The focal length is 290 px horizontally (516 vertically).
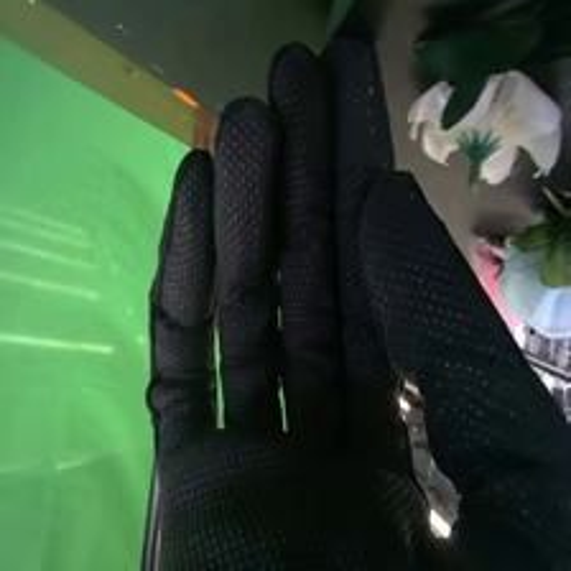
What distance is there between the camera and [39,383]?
876mm

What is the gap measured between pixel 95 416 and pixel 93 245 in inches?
13.16

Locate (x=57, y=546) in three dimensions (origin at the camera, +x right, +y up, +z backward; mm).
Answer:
(-776, -497, -959)

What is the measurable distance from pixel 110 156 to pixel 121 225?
0.13m

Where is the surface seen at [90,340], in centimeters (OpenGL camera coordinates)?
(-65.7, -10.6, -94.9)

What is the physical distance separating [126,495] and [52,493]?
22.7 cm

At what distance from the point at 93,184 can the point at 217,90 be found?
936 millimetres

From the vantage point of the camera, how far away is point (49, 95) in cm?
81.9

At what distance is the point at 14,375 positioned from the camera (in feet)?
2.75

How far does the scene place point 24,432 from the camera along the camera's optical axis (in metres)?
0.87

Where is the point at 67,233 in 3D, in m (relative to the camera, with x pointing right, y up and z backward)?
(-0.681, 0.088, -0.880)

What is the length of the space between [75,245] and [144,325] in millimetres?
261

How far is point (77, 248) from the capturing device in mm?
900

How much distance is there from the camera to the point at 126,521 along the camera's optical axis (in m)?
1.09

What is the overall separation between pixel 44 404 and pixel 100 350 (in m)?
0.17

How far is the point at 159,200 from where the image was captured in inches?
40.99

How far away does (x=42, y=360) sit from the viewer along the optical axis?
87.4 cm

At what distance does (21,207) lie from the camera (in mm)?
814
